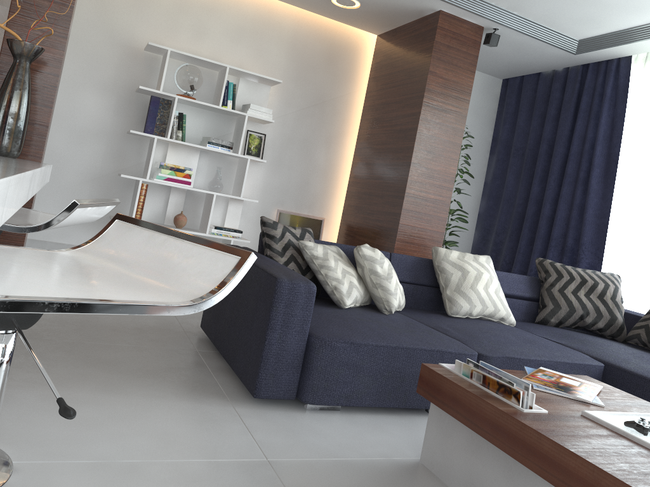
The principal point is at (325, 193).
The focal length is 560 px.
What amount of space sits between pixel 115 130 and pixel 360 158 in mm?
2184

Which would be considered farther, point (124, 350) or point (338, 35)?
point (338, 35)

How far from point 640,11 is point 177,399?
3.85 meters

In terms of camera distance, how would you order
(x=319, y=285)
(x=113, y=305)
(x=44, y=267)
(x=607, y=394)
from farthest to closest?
(x=319, y=285), (x=607, y=394), (x=44, y=267), (x=113, y=305)

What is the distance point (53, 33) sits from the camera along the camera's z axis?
1.81 m

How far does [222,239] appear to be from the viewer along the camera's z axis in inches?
200

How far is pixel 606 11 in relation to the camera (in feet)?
13.0

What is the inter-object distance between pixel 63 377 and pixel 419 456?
132 cm

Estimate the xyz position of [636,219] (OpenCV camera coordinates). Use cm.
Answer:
(251, 21, 451)

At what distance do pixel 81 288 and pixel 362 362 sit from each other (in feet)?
5.57

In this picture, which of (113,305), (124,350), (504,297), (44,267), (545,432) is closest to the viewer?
(113,305)

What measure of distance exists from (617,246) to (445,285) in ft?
7.17

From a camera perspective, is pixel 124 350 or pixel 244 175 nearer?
pixel 124 350

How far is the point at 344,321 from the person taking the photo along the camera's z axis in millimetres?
2449

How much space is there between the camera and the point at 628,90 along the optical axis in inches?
186

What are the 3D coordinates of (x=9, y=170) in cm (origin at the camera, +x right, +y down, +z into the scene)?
(-45, -3, 80)

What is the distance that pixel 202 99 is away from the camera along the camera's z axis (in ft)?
16.3

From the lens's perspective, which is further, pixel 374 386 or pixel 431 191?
pixel 431 191

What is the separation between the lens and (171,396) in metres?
2.07

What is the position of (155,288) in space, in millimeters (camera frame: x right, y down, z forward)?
(-246, 137, 813)

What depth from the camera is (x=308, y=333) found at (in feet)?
7.22

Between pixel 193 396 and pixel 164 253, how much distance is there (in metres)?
1.40

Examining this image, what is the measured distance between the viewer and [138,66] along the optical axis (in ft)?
15.5
